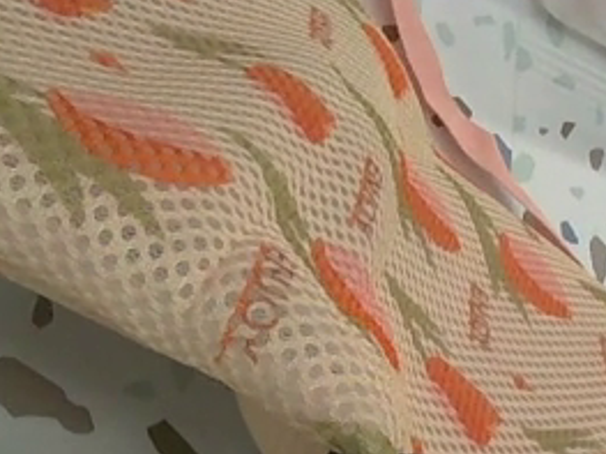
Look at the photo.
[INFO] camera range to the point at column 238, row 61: 18.1 cm
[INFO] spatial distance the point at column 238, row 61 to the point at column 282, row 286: 5.9 cm
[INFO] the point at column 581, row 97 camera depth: 36.0 cm
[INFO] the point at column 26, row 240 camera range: 13.6 cm
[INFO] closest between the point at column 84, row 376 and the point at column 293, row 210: the point at column 293, row 210
